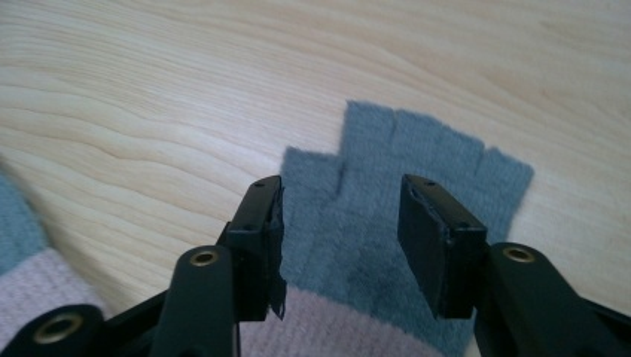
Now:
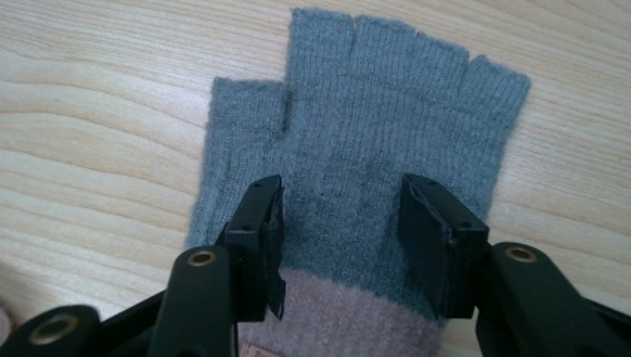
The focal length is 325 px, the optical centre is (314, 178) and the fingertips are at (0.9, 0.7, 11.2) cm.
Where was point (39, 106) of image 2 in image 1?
[147, 156]
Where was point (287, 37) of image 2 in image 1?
[342, 120]
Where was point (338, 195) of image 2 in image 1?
[377, 246]
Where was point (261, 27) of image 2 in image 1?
[320, 109]
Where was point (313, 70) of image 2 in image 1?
[361, 148]
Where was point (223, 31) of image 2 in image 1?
[291, 110]
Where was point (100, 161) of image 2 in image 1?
[189, 202]
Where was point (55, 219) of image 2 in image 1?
[151, 244]
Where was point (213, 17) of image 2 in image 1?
[284, 98]
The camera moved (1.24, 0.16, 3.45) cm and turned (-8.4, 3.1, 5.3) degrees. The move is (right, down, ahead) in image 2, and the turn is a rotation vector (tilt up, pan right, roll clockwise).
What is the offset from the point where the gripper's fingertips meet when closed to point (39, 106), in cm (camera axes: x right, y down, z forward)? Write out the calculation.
In image 1: (147, 156)
Lens distortion: small
Without the rotation = (147, 156) rotated by (8.4, -3.1, -5.3) degrees = (117, 123)
Parallax in x = 117 − 39 = 78 px
Pixels from centre = 117 − 314 = -197 px
Depth = (focal length × move right − pixels from centre × move ahead) ÷ parallax = (325 × 1.24 − (-197) × 3.45) ÷ 78 = (403 − (-679.65)) ÷ 78 = 1082.65 ÷ 78 = 13.9 cm
Right of the camera = (x − centre x) × depth ÷ focal length = (39 − 314) × 13.9 ÷ 325 = -11.8 cm
Down from the camera = (y − centre y) × depth ÷ focal length = (106 − 178) × 13.9 ÷ 325 = -3.1 cm
From the fingertips = (right, down, depth) − fingertips = (-11.8, -3.1, 13.9) − (0.9, 0.7, 11.2) = (-12.7, -3.8, 2.7) cm
Between the fingers? no
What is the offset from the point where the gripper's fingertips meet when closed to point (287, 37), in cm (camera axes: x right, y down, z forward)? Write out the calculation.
In image 1: (342, 120)
Lens distortion: small
Without the rotation = (342, 120) rotated by (8.4, -3.1, -5.3) degrees = (317, 68)
Parallax in y = 68 − 37 = 31 px
Pixels from centre = 68 − 178 = -110 px
Depth = (focal length × move down − pixels from centre × move ahead) ÷ parallax = (325 × 0.16 − (-110) × 3.45) ÷ 31 = (52 − (-379.5)) ÷ 31 = 431.5 ÷ 31 = 13.9 cm
Right of the camera = (x − centre x) × depth ÷ focal length = (287 − 314) × 13.9 ÷ 325 = -1.2 cm
Down from the camera = (y − centre y) × depth ÷ focal length = (37 − 178) × 13.9 ÷ 325 = -6.0 cm
From the fingertips = (right, down, depth) − fingertips = (-1.2, -6.0, 13.9) − (0.9, 0.7, 11.2) = (-2.1, -6.7, 2.7) cm
Between the fingers? no
